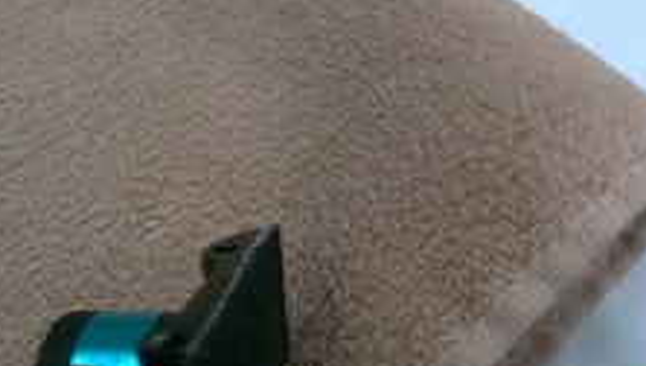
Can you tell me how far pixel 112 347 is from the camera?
7.5 cm

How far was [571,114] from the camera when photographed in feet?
0.321

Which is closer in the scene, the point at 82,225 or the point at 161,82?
the point at 82,225

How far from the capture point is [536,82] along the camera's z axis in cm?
10.4

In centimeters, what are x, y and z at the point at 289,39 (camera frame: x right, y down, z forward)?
(-0.6, -2.8, 13.1)

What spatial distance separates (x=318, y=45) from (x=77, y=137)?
0.050 metres

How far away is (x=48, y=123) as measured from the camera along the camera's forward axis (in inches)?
5.29

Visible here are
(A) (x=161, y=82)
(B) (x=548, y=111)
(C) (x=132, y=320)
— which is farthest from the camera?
(A) (x=161, y=82)

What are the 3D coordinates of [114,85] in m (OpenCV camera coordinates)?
(-0.042, -0.019, 0.138)

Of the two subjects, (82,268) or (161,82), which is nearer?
(82,268)

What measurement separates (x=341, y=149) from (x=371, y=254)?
0.022 m

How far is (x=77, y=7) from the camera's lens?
0.156 m

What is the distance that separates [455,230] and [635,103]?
0.125 feet

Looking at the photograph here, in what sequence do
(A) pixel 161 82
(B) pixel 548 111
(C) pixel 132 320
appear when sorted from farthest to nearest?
(A) pixel 161 82
(B) pixel 548 111
(C) pixel 132 320

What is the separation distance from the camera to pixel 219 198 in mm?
113

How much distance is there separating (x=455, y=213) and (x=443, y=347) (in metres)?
0.021

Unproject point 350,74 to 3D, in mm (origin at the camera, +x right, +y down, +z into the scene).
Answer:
(6, -20, 119)

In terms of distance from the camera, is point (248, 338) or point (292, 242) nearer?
point (248, 338)

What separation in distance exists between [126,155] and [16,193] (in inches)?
0.82

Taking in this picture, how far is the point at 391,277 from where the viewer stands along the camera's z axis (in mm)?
94

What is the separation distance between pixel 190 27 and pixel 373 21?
4.3 centimetres

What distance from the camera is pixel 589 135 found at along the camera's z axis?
9.6 cm

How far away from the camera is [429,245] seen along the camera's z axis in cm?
9.5
